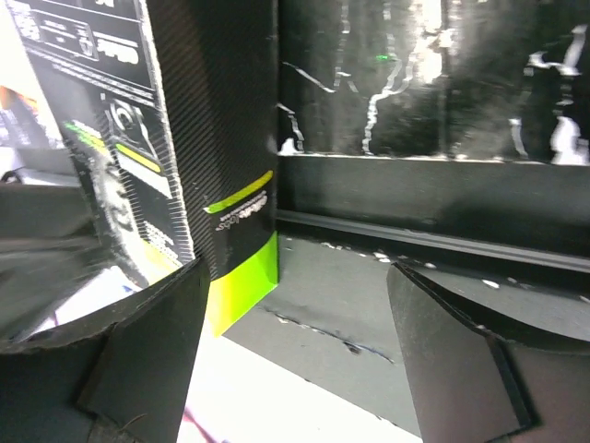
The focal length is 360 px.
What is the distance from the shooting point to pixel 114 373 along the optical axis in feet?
0.255

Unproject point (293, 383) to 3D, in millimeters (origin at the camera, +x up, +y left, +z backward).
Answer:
(-116, 4, -264)

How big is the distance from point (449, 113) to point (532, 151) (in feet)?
0.085

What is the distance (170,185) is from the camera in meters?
0.132

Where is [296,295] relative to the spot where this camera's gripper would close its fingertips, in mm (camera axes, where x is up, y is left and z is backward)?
(-21, 0, -58)

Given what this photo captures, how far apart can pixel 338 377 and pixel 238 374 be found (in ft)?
0.473

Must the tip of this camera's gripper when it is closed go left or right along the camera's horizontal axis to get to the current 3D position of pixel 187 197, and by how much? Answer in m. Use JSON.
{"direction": "left", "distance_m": 0.039}

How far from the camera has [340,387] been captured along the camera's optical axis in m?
0.224

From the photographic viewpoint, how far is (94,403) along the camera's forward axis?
0.070 metres

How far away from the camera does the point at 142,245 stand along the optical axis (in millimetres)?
181

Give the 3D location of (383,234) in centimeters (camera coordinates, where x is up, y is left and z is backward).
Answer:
(-0.4, -3.6, -15.6)

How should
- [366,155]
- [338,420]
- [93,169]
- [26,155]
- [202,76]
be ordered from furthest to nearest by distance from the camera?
1. [26,155]
2. [338,420]
3. [93,169]
4. [366,155]
5. [202,76]

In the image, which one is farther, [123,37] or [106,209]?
[106,209]

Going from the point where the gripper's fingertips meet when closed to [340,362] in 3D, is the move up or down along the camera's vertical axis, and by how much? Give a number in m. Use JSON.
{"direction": "down", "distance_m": 0.060}

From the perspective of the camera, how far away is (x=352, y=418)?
23.6 cm

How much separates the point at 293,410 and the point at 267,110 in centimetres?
24.5

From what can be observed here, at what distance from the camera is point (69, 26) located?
0.122 meters

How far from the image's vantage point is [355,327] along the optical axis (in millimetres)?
187

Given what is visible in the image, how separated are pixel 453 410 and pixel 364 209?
0.086 metres

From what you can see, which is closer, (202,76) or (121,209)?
(202,76)

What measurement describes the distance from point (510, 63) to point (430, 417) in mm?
101

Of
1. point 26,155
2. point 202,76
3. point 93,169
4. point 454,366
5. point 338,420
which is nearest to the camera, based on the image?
point 454,366

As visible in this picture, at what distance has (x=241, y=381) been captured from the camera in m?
0.333

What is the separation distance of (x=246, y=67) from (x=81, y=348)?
99 millimetres

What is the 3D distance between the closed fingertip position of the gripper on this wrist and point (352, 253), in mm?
31

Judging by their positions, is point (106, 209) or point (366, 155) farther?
point (106, 209)

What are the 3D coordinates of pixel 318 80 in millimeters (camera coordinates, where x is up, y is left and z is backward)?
(54, -7, -134)
